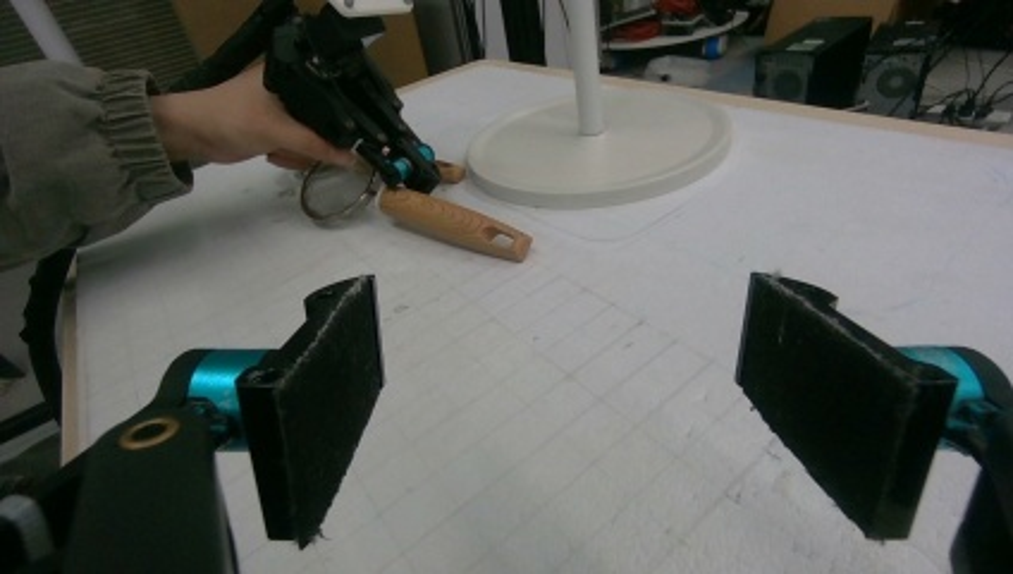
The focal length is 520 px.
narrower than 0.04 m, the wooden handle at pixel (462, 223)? Yes
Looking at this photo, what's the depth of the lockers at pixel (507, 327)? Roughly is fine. Lockers not visible
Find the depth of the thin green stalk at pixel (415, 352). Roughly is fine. Not in view
